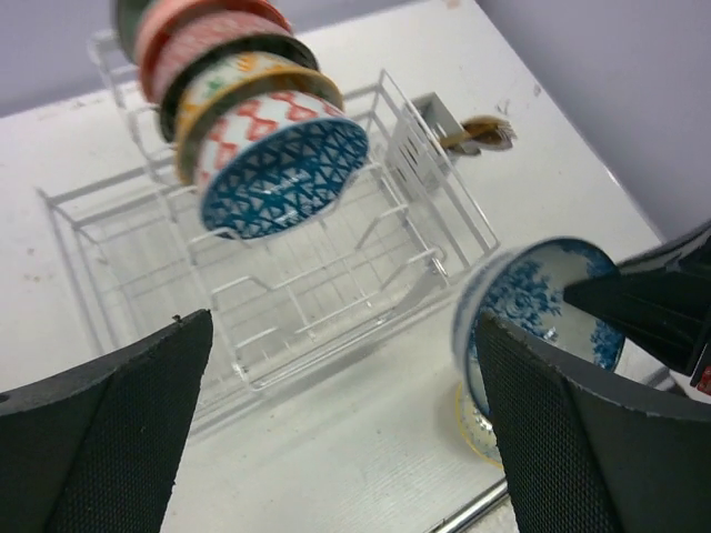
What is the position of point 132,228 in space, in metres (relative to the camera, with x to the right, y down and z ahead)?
(-0.290, -0.053, 0.542)

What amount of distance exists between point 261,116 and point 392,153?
388 millimetres

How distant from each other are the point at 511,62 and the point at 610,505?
800 millimetres

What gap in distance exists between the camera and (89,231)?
53.4cm

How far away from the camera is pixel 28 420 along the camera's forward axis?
7.0cm

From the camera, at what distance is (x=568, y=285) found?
0.905 feet

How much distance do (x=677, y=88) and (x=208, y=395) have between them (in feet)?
2.410

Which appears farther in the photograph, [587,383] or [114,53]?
[114,53]

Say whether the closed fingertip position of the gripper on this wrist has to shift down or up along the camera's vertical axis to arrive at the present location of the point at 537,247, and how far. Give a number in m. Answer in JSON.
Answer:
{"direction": "up", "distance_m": 0.038}

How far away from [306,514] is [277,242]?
1.046 feet

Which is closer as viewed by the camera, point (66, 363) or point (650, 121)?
point (66, 363)

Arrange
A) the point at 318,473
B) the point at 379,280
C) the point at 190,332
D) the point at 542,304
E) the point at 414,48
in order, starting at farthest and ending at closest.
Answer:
the point at 414,48 → the point at 379,280 → the point at 318,473 → the point at 542,304 → the point at 190,332

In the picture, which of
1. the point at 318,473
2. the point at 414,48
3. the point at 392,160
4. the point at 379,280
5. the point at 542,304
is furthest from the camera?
the point at 414,48

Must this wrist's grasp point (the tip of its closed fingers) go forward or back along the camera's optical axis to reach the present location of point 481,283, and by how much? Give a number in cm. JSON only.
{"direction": "forward", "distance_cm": 9.9}

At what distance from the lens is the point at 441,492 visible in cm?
48.6

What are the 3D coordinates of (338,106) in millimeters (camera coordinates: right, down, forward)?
(-16, -110, 291)

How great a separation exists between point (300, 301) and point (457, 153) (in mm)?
254

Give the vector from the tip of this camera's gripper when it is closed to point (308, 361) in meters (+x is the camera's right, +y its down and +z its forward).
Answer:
(-0.056, 0.084, 0.364)

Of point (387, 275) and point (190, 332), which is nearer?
point (190, 332)

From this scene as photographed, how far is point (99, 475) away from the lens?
0.088 metres

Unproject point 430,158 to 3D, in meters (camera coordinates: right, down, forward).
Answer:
(0.080, -0.132, 0.513)

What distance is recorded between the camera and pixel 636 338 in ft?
0.838

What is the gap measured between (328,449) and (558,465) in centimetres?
43.8

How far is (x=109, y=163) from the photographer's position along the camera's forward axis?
0.567 meters

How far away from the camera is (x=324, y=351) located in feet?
1.702

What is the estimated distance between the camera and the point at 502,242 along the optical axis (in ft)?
2.000

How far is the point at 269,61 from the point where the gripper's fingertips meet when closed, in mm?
183
